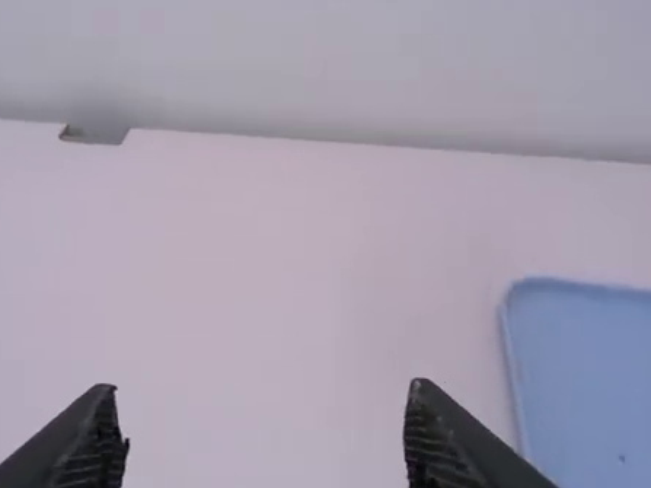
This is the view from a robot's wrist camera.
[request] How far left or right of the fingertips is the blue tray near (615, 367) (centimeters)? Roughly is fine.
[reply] right: 22
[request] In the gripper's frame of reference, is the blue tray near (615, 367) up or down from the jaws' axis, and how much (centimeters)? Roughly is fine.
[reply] down: 17
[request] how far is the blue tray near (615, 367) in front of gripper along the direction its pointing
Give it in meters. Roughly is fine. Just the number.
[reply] 0.21
